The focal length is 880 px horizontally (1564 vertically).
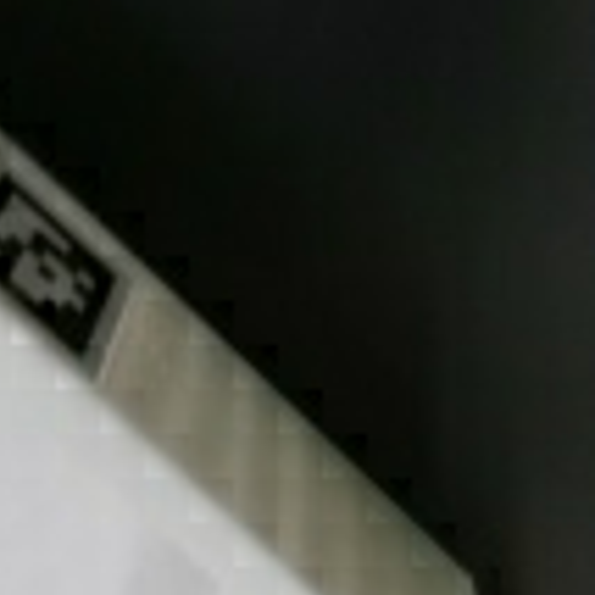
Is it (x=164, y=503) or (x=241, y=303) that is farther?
(x=241, y=303)

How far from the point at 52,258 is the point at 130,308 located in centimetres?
1.3

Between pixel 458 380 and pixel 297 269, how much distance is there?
3.1 centimetres

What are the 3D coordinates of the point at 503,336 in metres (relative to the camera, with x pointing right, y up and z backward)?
(0.036, -0.004, -0.154)

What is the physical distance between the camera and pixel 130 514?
0.16 metres

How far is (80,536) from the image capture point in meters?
0.16

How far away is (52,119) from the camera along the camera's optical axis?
15.0cm

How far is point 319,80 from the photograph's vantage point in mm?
146

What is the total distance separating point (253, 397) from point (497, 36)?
53 mm

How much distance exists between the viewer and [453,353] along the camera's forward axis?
155 mm

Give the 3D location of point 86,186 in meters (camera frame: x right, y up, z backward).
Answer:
(-0.036, 0.011, -0.152)

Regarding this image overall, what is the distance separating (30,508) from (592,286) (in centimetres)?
10.3

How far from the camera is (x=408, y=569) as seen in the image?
15.1 centimetres

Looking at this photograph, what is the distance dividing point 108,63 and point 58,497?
4.6cm

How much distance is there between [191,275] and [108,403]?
0.096 ft

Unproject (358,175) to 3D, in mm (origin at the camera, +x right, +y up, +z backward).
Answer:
(10, 12, -149)

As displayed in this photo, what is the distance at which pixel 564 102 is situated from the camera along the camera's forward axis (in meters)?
0.14

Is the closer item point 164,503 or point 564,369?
point 164,503

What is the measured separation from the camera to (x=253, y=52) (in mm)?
146

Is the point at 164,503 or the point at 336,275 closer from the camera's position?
the point at 164,503

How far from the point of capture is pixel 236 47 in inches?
5.74
